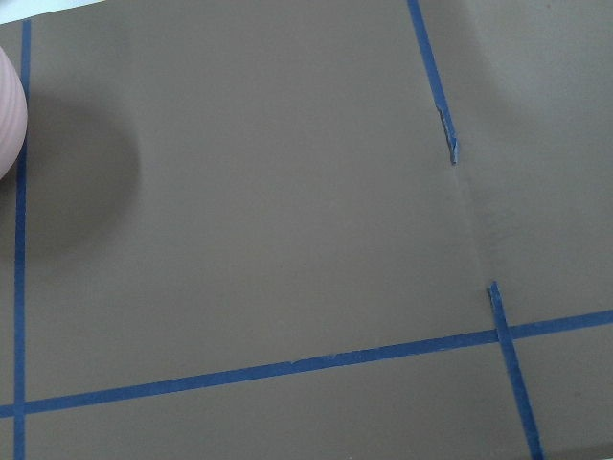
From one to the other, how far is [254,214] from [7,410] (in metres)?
0.266

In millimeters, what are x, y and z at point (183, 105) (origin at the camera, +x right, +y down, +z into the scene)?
(-119, -122, 428)

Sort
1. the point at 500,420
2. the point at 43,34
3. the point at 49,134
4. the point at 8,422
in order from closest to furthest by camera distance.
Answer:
the point at 500,420 < the point at 8,422 < the point at 49,134 < the point at 43,34

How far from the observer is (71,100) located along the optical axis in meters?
0.444

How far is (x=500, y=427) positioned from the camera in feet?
1.089

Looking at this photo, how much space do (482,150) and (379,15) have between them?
167 millimetres

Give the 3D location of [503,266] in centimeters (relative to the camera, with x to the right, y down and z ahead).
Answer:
(15.9, 2.8, 36.0)

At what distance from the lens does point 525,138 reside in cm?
38.4

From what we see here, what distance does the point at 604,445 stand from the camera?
32.2cm

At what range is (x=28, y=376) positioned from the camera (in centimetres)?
37.9

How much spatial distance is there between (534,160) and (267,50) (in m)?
0.265

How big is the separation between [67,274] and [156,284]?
85mm

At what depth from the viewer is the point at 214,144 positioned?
41.5 centimetres

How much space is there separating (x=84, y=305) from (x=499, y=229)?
14.17 inches

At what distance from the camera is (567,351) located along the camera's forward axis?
340 mm

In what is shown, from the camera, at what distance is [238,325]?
0.371 meters

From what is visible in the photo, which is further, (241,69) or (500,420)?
(241,69)

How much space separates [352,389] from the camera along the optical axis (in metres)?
0.349

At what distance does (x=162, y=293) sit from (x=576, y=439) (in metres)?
0.342

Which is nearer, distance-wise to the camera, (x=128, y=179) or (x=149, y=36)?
(x=128, y=179)

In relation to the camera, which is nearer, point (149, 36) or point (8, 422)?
point (8, 422)

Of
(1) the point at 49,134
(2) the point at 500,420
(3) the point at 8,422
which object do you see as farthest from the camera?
(1) the point at 49,134

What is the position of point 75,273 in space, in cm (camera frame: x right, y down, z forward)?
(-20.7, 3.7, 39.8)
